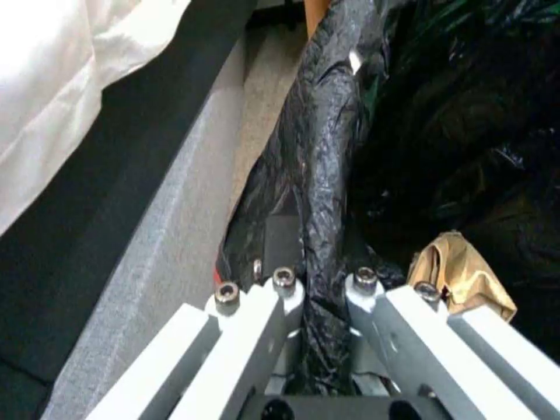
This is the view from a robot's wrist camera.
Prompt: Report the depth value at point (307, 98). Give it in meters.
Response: ~0.115 meters

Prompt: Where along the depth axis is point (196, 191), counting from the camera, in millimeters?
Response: ~428 millimeters

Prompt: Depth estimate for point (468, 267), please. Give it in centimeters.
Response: ~21.3 centimeters

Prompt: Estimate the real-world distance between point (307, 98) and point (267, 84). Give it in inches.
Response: ~28.9 inches

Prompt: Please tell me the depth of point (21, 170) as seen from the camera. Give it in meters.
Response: ~0.177 meters

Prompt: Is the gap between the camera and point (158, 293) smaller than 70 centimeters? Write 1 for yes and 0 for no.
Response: 1

